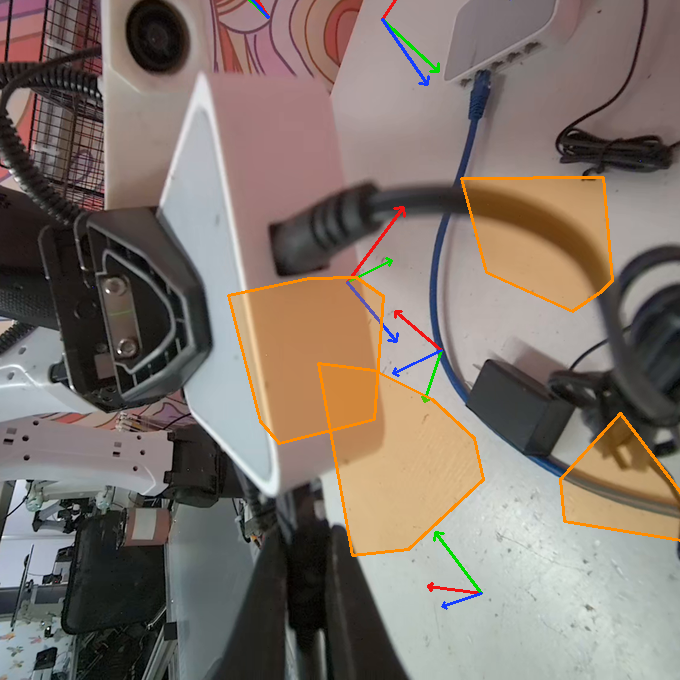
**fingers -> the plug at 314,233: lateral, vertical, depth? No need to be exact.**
You'd move 0.00 meters to the right, 0.07 meters up and 0.00 meters back.

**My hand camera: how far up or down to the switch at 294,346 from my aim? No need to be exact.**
Looks like 0.05 meters up.

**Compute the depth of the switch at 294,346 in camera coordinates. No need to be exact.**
Its depth is about 0.07 meters.

